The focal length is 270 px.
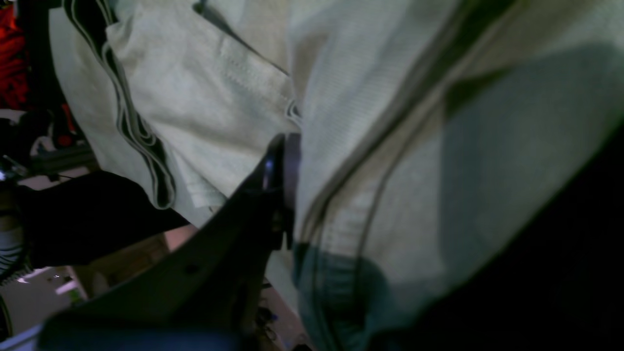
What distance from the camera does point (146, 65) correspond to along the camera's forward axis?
0.16 meters

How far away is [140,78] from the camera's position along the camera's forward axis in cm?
16.1
